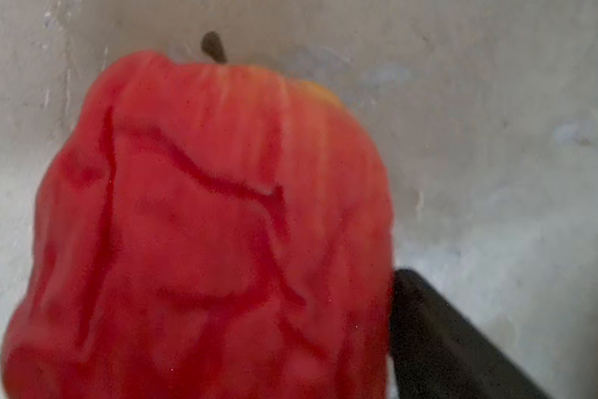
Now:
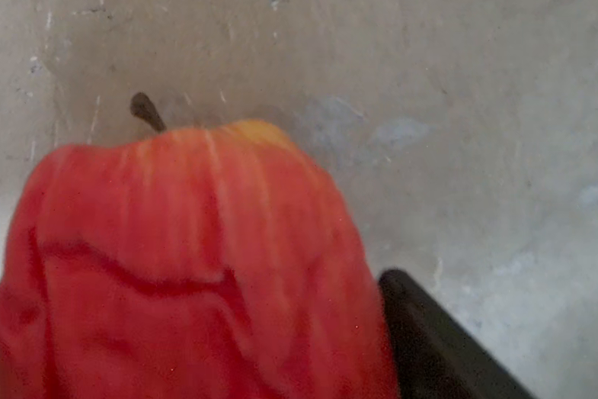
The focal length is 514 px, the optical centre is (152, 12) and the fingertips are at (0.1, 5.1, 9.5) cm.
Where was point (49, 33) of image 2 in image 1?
out of view
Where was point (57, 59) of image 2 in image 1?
[69, 14]
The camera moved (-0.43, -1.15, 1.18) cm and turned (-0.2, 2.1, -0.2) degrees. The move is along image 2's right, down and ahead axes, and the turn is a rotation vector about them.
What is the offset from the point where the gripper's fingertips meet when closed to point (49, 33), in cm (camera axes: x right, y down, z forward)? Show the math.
Same point in image 1: out of view, so can't triangulate
Depth by eye ≈ 13.5 cm
Right of the camera = (x - centre x) × depth / focal length = (49 - 152) × 13.5 / 514 = -2.7 cm
Down from the camera = (y - centre y) × depth / focal length = (33 - 12) × 13.5 / 514 = 0.6 cm
From the fingertips = (right, down, depth) - fingertips = (-2.7, 0.6, 13.5) - (0.1, 5.1, 9.5) = (-2.8, -4.5, 4.0) cm
Between the fingers? no
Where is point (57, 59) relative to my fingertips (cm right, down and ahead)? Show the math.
Same point in image 1: (69, 14)
Lens distortion: small
With the camera's turn undone = (69, 14) rotated by (0.2, -2.1, 0.2) degrees = (50, 12)
Parallax in y = 12 - 59 = -47 px
Pixels from centre = 12 - 12 = 0 px
Depth = (focal length × move down - pixels from centre × move ahead) / parallax = (514 × (-1.15) - 0 × 1.18) / (-47) = (-591.1 - 0) / (-47) = -591.1 / (-47) = 12.6 cm
Right of the camera = (x - centre x) × depth / focal length = (57 - 152) × 12.6 / 514 = -2.3 cm
Down from the camera = (y - centre y) × depth / focal length = (59 - 12) × 12.6 / 514 = 1.2 cm
From the fingertips = (right, down, depth) - fingertips = (-2.3, 1.2, 12.6) - (0.1, 5.1, 9.5) = (-2.4, -3.9, 3.1) cm
Between the fingers? no
